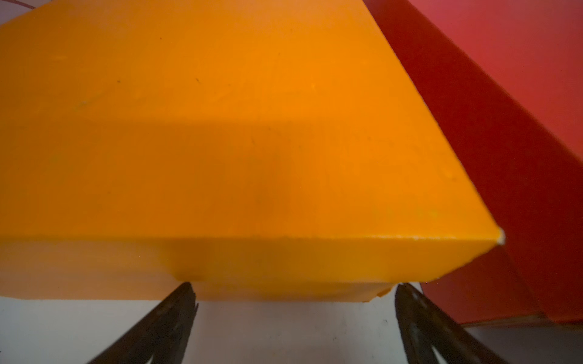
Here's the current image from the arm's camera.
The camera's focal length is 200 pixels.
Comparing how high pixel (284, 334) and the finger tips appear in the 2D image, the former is lower.
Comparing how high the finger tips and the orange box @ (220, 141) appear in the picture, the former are lower.
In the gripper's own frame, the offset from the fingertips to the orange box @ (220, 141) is 3 cm to the left, 6 cm up and 1 cm forward.
